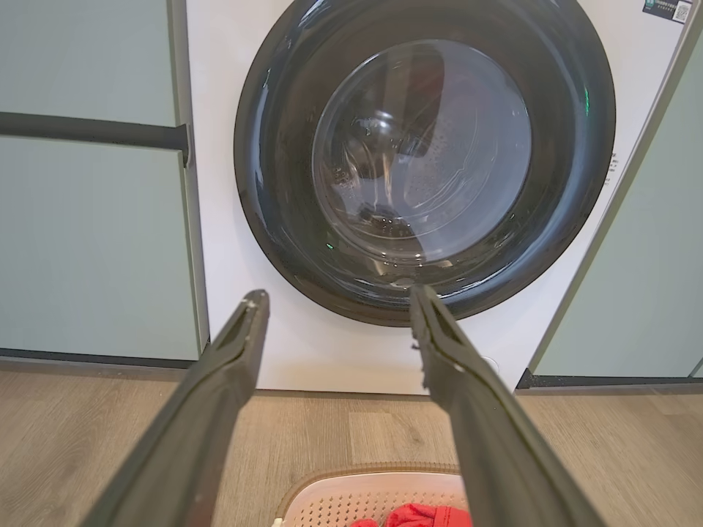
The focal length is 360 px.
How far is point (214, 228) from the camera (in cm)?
51.1
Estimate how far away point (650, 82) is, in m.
0.453
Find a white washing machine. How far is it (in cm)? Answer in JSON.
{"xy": [420, 125], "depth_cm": 47.4}
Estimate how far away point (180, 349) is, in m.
0.640
